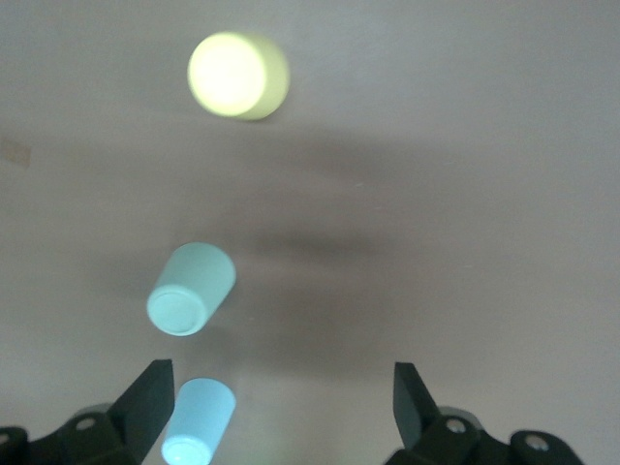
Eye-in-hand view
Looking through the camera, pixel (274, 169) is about 38.0 cm away.
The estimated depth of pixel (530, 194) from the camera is 38.3 cm.
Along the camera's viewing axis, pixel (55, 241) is 41.6 cm out.
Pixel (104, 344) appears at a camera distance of 46.7 cm.
